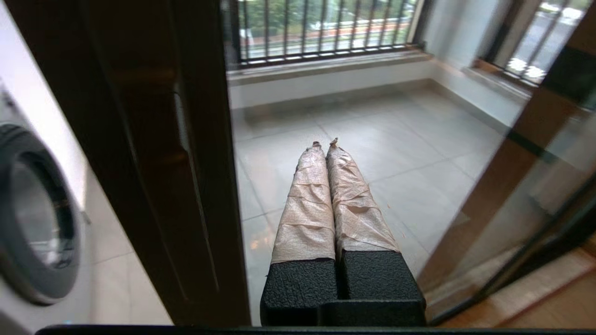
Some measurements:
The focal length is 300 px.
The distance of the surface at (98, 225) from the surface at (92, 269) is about 0.2 metres.
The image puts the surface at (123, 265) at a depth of 1.2 metres.
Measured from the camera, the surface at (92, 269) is 1.2 metres away.
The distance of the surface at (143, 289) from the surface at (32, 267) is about 0.5 metres.
